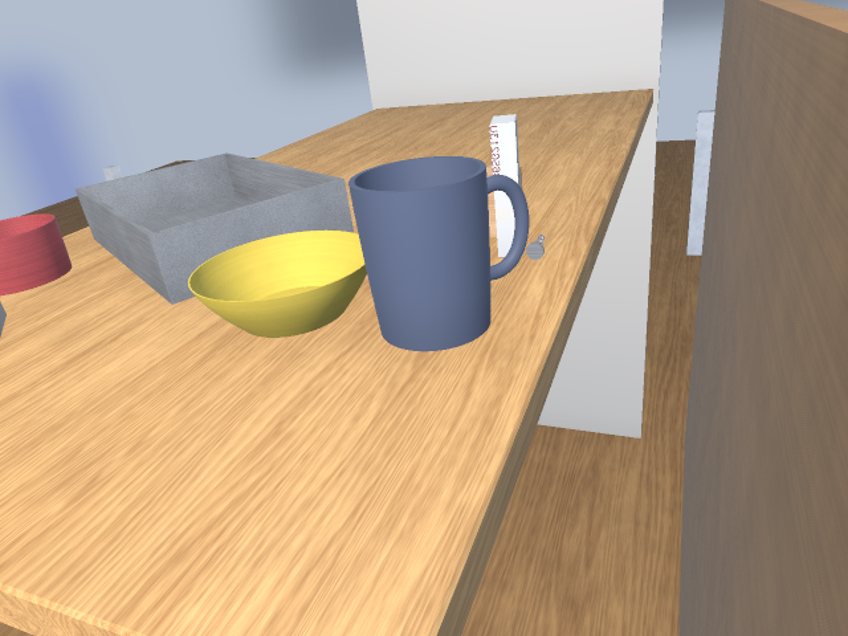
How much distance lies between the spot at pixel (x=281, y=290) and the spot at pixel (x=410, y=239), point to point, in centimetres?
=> 18.2
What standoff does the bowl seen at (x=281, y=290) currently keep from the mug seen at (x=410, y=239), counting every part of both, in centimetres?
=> 0.8
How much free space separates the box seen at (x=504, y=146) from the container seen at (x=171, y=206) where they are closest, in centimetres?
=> 14.7
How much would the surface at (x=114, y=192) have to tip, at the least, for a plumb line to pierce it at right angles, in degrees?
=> 90
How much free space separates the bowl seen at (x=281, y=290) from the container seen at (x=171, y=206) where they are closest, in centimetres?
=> 3.5
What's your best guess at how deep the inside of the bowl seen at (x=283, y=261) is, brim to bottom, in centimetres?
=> 3.8
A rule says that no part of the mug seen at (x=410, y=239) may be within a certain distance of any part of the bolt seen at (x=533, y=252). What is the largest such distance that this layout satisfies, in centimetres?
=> 6.7
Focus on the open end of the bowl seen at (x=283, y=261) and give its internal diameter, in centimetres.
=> 13.1
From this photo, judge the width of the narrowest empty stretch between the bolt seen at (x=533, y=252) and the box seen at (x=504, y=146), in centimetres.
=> 0.5
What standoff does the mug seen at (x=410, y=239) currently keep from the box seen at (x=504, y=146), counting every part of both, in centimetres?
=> 6.8
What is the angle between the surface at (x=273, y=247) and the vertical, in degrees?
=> 26
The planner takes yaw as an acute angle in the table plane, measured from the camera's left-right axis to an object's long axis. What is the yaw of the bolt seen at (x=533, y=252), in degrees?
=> 71
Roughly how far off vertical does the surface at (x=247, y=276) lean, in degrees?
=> 35
